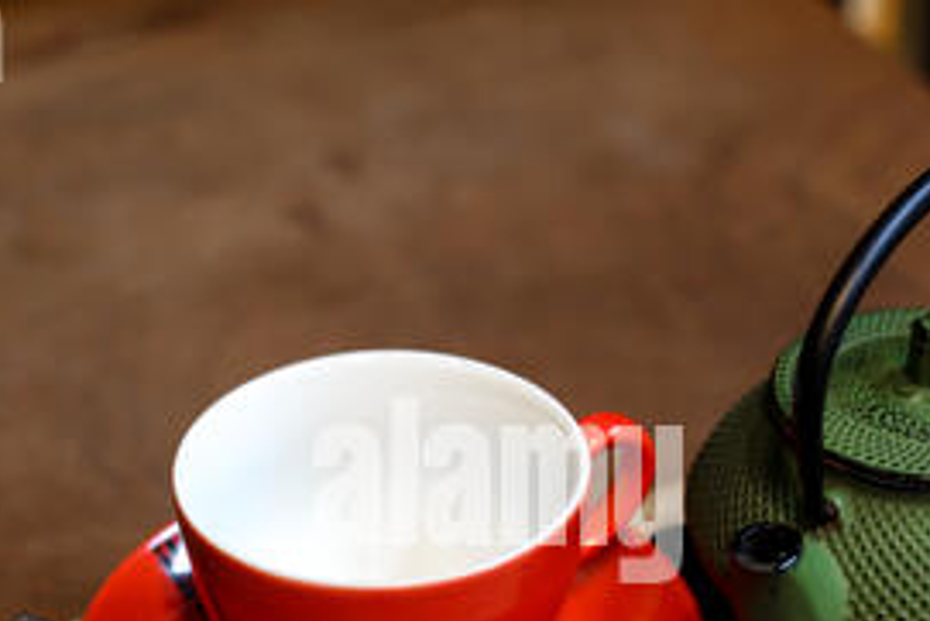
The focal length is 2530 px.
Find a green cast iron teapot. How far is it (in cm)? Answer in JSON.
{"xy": [921, 478], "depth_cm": 58.9}
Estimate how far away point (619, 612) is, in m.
0.662
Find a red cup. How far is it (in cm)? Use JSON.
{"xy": [389, 547], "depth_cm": 68.5}
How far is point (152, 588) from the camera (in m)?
0.678
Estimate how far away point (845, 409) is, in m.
0.604
